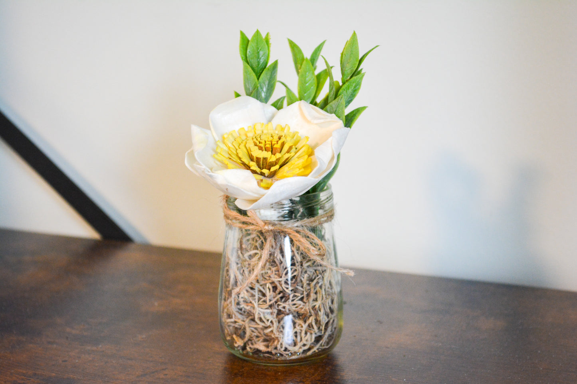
Measure the width of the clear glass jar at pixel x=281, y=281 from the image. Report lengths in cm.
~7.4 cm
the depth at the clear glass jar at pixel x=281, y=281, in cm?
~41.8 cm
How long does the white flower at pixel x=244, y=178 measure from end to end, in cm?
~9.6 cm
Report the longest visible dimension of the jar mouth. Report lengths in cm.
~6.2 cm
Find the depth of the jute twine. Report lengths in cm.
~40.9 cm
